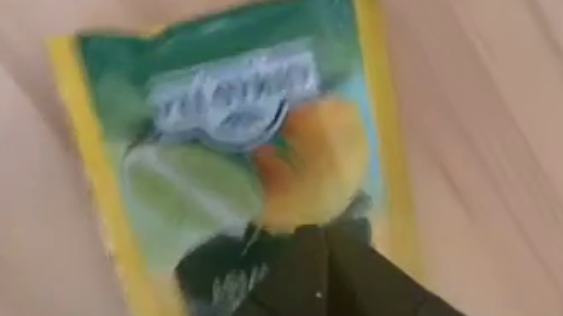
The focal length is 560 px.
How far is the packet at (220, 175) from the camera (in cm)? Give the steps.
Actual span ~ 6.4 cm
Edge pixels: (98, 204), (399, 135)
Span in the image = sqrt((399 - 98)**2 + (204 - 135)**2) = 309 px
Distance = focal length * actual span / span in the image = 560 * 6.4 / 309 = 11.6 cm
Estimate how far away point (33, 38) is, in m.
0.11
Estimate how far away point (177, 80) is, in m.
0.11
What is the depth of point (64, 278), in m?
0.12
